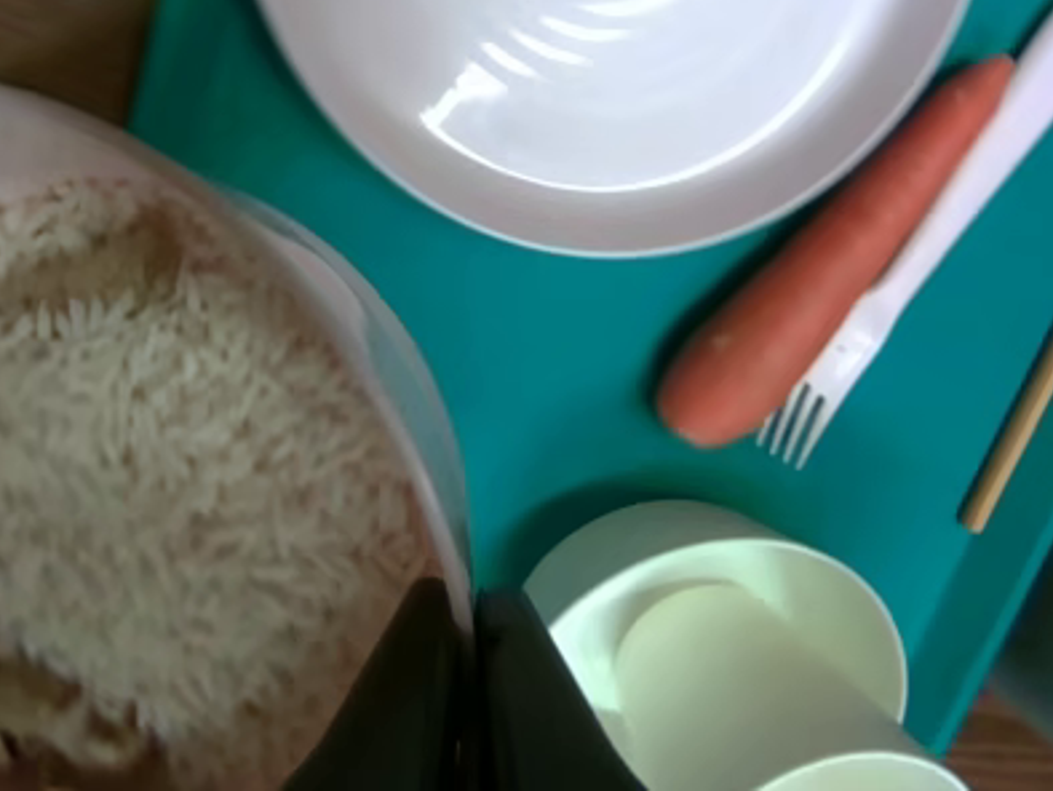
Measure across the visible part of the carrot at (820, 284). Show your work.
True size: about 12.4 cm
Edge pixels: (675, 432), (998, 105)
Size in the image = sqrt((998 - 675)^2 + (432 - 105)^2) = 460 px
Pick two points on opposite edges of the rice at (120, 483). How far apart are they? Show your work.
True size: about 6.1 cm
Edge pixels: (2, 654), (270, 267)
Size in the image = sqrt((270 - 2)^2 + (654 - 267)^2) = 471 px
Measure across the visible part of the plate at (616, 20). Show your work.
True size: about 16.7 cm
Edge pixels: (281, 42), (947, 42)
Size in the image = 947 - 281 = 666 px
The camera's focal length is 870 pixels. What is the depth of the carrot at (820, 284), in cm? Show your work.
Depth = focal length * true size / size in the image = 870 * 12.4 / 460 = 23.5 cm
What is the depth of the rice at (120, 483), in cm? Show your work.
Depth = focal length * true size / size in the image = 870 * 6.1 / 471 = 11.3 cm
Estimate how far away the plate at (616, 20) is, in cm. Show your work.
Depth = focal length * true size / size in the image = 870 * 16.7 / 666 = 21.8 cm
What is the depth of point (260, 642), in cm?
11.1
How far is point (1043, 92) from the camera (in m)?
0.239
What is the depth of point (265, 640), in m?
0.111
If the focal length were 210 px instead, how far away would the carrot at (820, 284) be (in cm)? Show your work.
Depth = focal length * true size / size in the image = 210 * 12.4 / 460 = 5.7 cm
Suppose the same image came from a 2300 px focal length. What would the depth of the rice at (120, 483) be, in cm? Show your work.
Depth = focal length * true size / size in the image = 2300 * 6.1 / 471 = 29.8 cm
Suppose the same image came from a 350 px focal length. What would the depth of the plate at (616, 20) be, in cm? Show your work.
Depth = focal length * true size / size in the image = 350 * 16.7 / 666 = 8.8 cm
